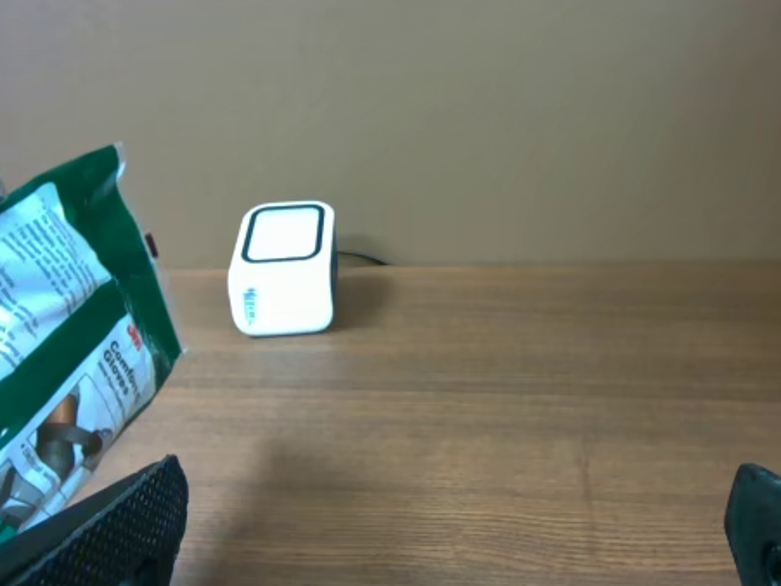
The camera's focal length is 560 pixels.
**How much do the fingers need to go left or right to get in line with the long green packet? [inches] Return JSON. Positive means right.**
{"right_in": -7}

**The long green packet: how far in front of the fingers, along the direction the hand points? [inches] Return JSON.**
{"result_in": 5}

